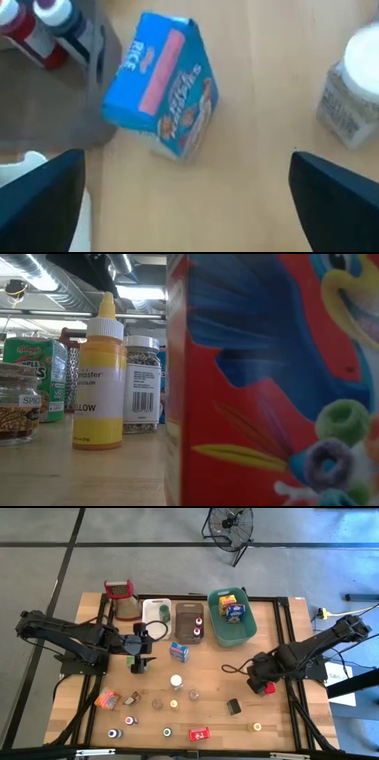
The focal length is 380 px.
Prompt: From the jaws, how far left or right is the brown bin near (14, 98)? No need to be exact.
Response: Left 16 cm.

Prompt: How far must I push the gripper forward so the fingertips line up with the brown bin near (14, 98)? No need to be exact.
Response: 29 cm.

Prompt: Measured only along the gripper's pointing direction, how far away from the fingertips is the blue box near (162, 87)? No need to be exact.
Response: 12 cm.

